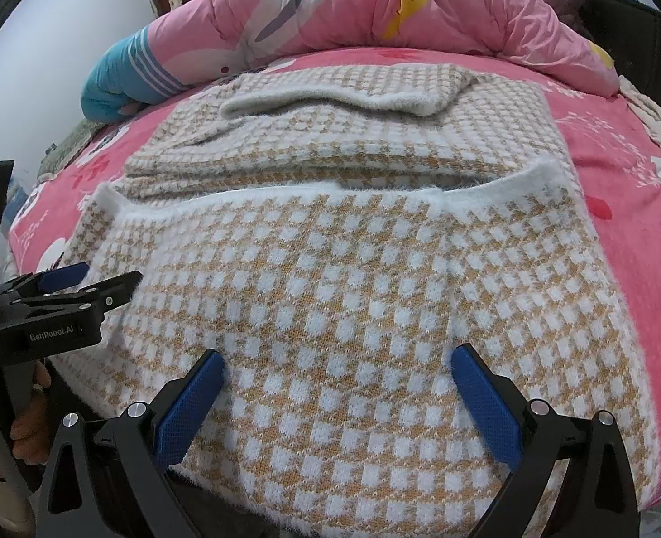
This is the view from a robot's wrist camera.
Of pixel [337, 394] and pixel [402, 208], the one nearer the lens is pixel [337, 394].
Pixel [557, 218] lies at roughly 4.4 in from the camera.
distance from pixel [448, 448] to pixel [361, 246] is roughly 3.6 in
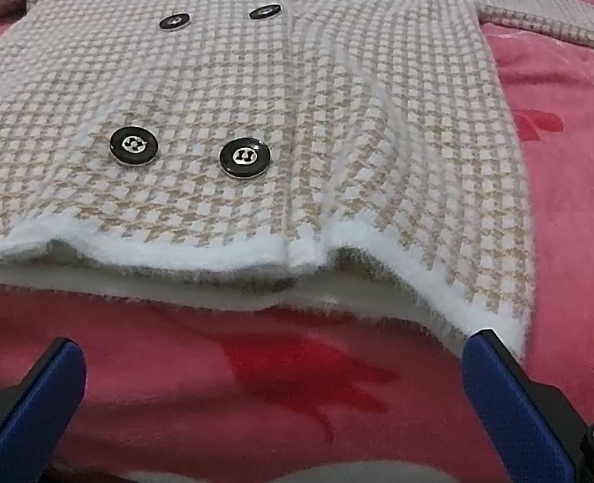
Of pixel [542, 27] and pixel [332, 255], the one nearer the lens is pixel [332, 255].
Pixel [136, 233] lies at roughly 8.2 in from the camera.
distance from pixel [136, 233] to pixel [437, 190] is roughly 5.9 in
